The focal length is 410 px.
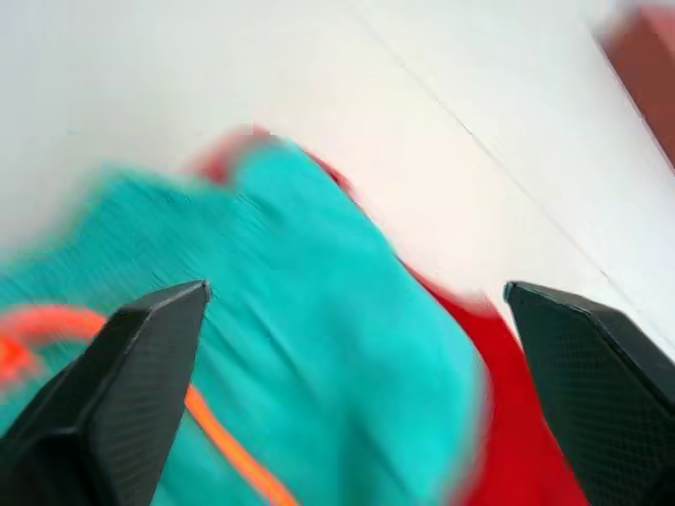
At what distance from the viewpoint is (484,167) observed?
0.312 m

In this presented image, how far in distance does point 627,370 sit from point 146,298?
8.6cm

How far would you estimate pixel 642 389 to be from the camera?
5.8 centimetres

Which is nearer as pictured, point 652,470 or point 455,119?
point 652,470

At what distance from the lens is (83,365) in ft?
0.202

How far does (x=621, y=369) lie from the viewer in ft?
0.204

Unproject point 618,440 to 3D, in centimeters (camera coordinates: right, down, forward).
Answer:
(4.3, 3.0, 6.3)

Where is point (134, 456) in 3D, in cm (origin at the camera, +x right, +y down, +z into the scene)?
(-3.2, 3.2, 6.4)

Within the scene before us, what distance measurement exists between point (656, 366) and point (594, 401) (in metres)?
0.012

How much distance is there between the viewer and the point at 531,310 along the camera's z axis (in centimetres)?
9.2

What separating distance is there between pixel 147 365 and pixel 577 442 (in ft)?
0.251

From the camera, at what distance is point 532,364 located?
0.093m

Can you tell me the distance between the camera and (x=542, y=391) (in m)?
0.088

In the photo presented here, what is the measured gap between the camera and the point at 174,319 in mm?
81

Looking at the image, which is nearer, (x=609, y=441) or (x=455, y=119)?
(x=609, y=441)

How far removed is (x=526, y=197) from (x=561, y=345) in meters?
0.269

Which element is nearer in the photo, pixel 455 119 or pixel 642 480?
pixel 642 480

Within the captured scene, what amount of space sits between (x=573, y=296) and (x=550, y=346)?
0.43 inches

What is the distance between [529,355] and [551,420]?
0.047 ft

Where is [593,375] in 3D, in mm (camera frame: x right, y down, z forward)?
(43, 21, 69)

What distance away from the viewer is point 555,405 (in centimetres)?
8.2
